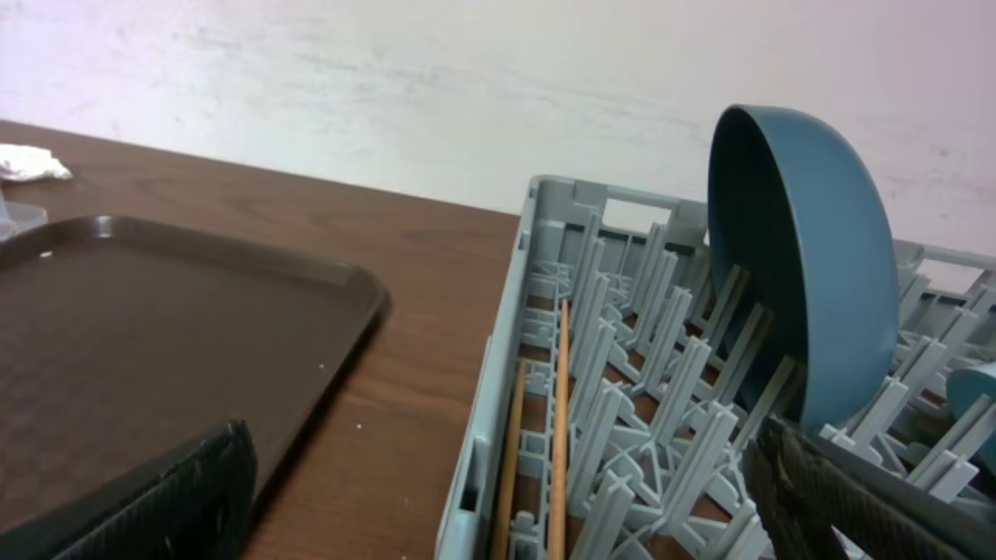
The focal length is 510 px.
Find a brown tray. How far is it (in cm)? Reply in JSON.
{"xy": [181, 329], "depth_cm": 35.7}
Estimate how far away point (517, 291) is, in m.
0.28
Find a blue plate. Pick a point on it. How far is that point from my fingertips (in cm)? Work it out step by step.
Where the fingertips would meet: at (492, 463), depth ≈ 9.5 cm
Blue plate: at (797, 212), depth ≈ 21.4 cm
Ahead = object depth - fingertip depth = 21.4 - 9.5 = 11.9 cm
Right of the fingertips ≈ 13.0 cm
Down from the fingertips ≈ -6.3 cm
Straight-line distance = √(ahead² + right² + down²) = √(11.9² + 13.0² + (-6.3)²) = 18.7 cm
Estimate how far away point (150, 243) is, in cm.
43.8
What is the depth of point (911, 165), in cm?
51.8
